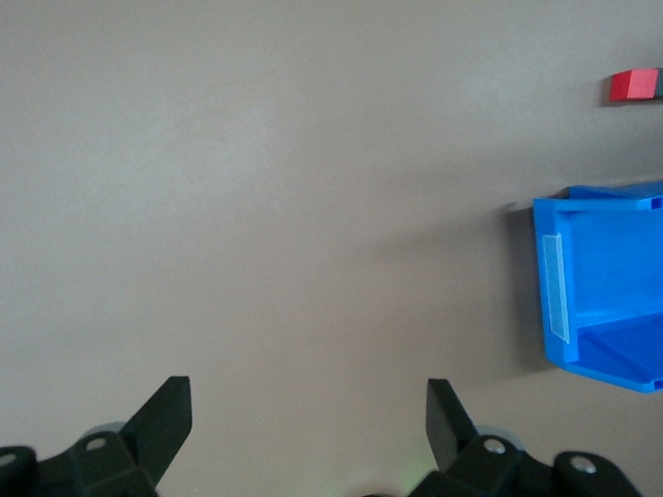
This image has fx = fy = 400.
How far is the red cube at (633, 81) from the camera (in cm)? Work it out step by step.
Physical size ≈ 3.9 cm
Edges: (633, 68), (633, 99)
Apparent size = 99 - 68 = 31 px
Depth = focal length × physical size / apparent size = 400 × 3.9 / 31 = 50.3 cm
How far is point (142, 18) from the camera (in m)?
0.52
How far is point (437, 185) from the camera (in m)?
0.57
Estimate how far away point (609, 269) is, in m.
0.59
